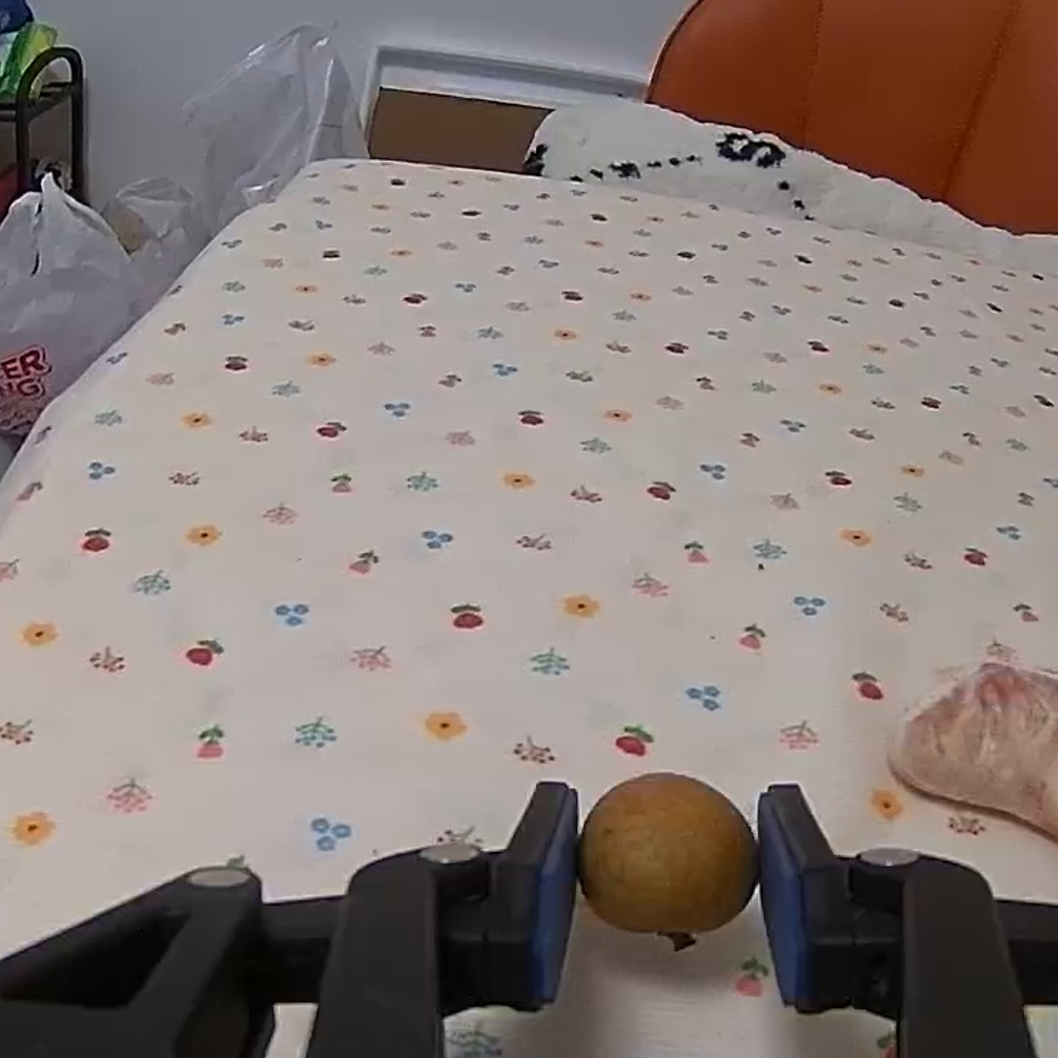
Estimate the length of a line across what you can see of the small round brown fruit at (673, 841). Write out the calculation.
True size ≈ 2.3 cm
Edge pixels: (646, 933), (693, 778)
Size in pixels = √((693 - 646)² + (933 - 778)²) = 162 px
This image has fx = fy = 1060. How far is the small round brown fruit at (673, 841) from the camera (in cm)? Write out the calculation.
Depth = focal length × true size / size in pixels = 1060 × 2.3 / 162 = 15.0 cm
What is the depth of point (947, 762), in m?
0.21
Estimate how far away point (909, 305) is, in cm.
42.7
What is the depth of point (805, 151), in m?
0.74
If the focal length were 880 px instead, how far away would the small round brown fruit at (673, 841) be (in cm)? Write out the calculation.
Depth = focal length × true size / size in pixels = 880 × 2.3 / 162 = 12.5 cm
